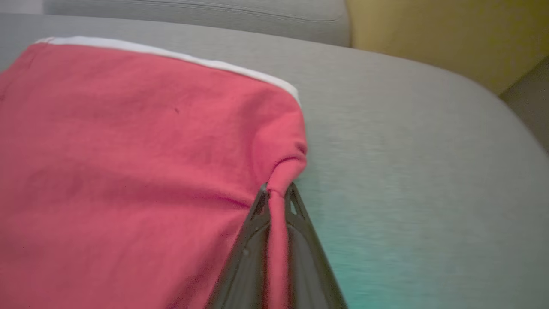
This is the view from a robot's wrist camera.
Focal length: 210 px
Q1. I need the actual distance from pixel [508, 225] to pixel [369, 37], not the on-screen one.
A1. 0.374 meters

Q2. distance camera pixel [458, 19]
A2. 0.285 meters

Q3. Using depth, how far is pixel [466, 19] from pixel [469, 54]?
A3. 0.059 meters

